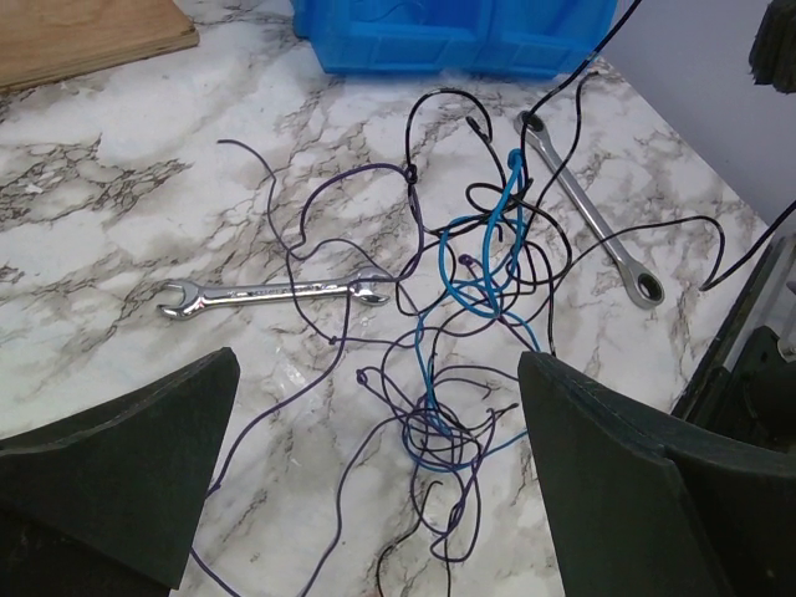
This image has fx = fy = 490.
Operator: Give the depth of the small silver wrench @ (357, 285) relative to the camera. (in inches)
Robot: 13in
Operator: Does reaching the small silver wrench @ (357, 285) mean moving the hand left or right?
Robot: left
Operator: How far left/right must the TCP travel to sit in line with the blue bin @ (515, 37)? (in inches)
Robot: right 5in
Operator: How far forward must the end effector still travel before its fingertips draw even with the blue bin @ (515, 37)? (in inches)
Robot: 16in
